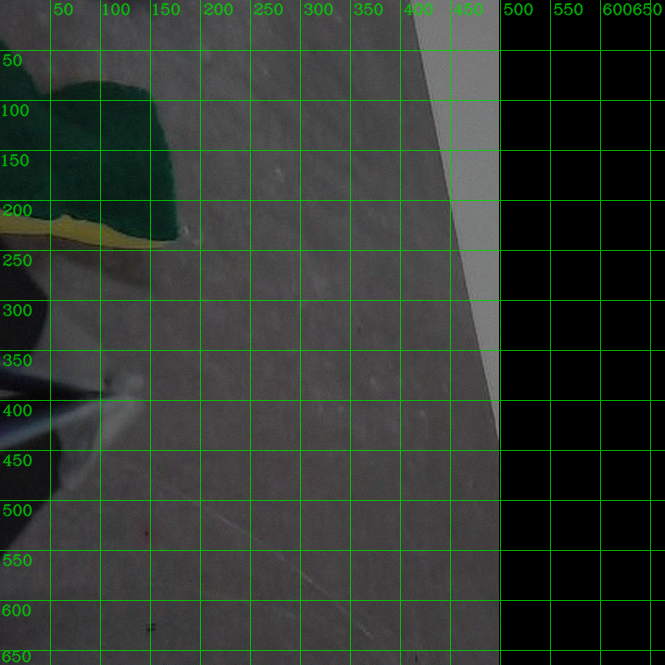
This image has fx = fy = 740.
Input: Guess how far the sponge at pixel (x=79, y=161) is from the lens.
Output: 28.1 cm.
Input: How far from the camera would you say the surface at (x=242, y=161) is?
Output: 45.5 cm.
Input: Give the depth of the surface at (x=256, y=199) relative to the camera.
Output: 45.9 cm.
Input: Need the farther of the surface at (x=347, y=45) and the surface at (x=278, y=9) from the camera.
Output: The surface at (x=347, y=45).
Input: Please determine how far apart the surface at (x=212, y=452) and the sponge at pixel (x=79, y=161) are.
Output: 14.7 cm.
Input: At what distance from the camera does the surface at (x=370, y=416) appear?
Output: 50.9 cm.
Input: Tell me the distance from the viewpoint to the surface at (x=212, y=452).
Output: 35.3 cm.
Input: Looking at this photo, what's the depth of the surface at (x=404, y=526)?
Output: 50.7 cm.
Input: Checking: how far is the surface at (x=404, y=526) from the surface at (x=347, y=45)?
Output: 41.7 cm.
